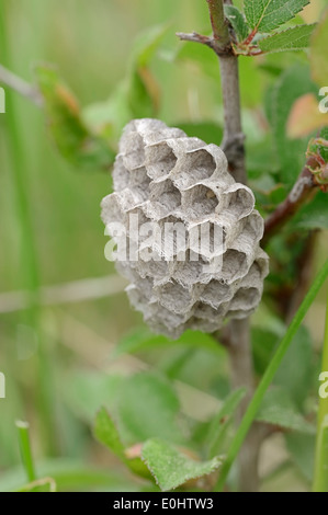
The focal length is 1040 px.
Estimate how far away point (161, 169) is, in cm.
14.9
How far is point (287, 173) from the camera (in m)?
0.179
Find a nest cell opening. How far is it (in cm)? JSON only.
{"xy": [159, 160], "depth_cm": 15.0}
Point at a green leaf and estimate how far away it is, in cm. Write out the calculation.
Position in the image: (280, 118)
Edges: (286, 184), (291, 67)
Span in the image = sqrt((291 - 286)**2 + (184 - 67)**2) = 117 px
Actual span ~ 2.1 cm
Distance from the camera = focal length * actual span / span in the image = 1040 * 2.1 / 117 = 18.7 cm
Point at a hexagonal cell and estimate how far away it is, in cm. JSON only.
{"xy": [173, 238], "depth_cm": 14.7}
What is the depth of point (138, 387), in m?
0.208
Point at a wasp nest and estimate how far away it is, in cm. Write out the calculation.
Position in the image: (177, 227)
Edges: (144, 119), (218, 328)
Span in the image = sqrt((218 - 144)**2 + (328 - 119)**2) = 222 px
Actual span ~ 3.2 cm
Distance from the camera = focal length * actual span / span in the image = 1040 * 3.2 / 222 = 15.0 cm
